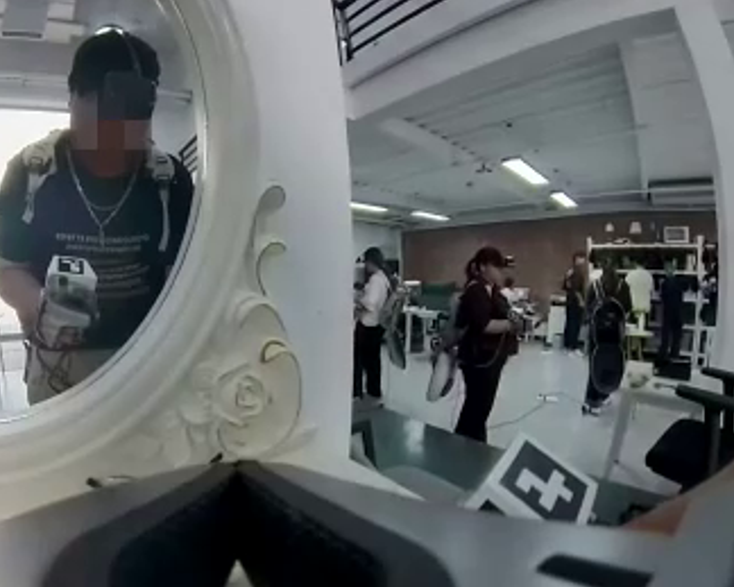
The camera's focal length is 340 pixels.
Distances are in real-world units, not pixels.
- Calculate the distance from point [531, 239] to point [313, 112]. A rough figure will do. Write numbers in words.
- six hundred seventy-four centimetres
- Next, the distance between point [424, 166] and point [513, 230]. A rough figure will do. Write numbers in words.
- two hundred fifty-eight centimetres
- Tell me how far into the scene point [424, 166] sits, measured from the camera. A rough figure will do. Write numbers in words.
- four hundred eighty-seven centimetres
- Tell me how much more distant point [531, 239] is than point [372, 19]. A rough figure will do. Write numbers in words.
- three hundred fifty-three centimetres
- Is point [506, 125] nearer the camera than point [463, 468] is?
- no
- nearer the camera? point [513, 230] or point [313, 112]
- point [313, 112]
